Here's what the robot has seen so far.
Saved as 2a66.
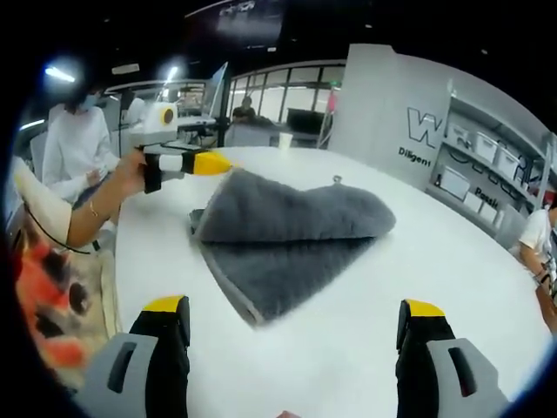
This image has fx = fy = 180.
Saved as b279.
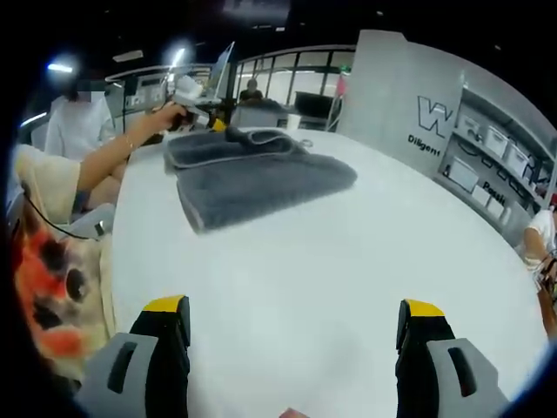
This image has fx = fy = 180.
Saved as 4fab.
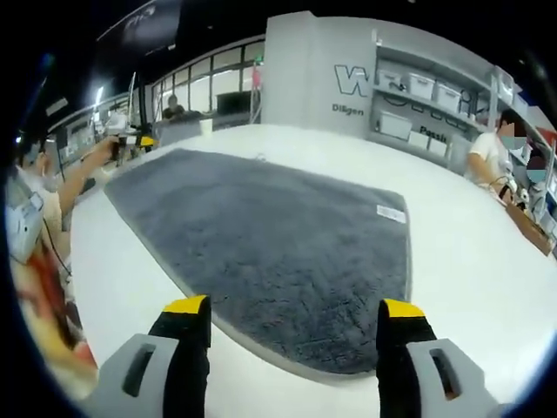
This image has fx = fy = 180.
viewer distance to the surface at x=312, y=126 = 2.532 metres
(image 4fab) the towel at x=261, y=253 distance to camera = 0.195 metres
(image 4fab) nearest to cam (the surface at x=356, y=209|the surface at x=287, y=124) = The surface at x=356, y=209
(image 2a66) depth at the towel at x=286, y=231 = 0.247 metres
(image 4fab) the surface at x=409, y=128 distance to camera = 1.632 metres
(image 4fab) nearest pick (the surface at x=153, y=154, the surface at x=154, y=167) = The surface at x=154, y=167
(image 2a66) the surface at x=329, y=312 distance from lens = 0.173 metres
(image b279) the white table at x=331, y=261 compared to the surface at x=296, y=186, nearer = The white table at x=331, y=261
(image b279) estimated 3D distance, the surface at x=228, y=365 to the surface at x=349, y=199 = 0.311 metres
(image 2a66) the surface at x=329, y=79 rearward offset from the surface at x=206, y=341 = 2.911 metres
